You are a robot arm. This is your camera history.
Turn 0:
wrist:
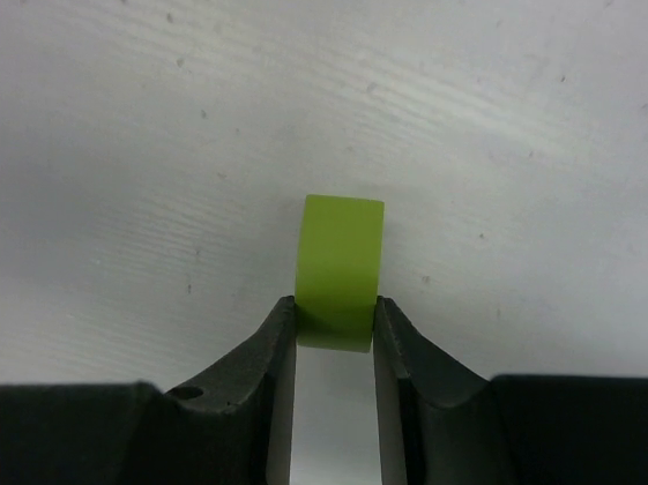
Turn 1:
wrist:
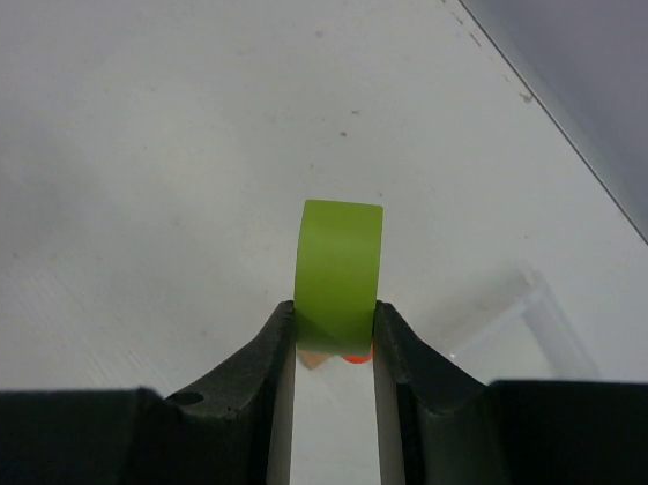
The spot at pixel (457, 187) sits 47.0 cm from the camera.
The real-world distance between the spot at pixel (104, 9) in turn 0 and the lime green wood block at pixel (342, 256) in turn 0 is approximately 12.8 cm.
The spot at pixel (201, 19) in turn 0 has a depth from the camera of 16.8 cm.
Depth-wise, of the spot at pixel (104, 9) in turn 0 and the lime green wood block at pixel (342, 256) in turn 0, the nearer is the lime green wood block at pixel (342, 256) in turn 0.
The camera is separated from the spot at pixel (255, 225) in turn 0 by 17.8 cm.
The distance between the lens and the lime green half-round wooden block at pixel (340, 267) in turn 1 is 13.7 cm.
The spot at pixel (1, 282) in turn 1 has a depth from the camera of 38.8 cm.
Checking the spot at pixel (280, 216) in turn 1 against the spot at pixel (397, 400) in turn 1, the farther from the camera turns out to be the spot at pixel (280, 216) in turn 1.
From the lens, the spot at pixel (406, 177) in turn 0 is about 17.3 cm away.
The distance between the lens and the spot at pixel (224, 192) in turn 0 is 17.7 cm.
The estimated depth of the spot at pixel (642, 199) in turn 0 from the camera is 17.1 cm.
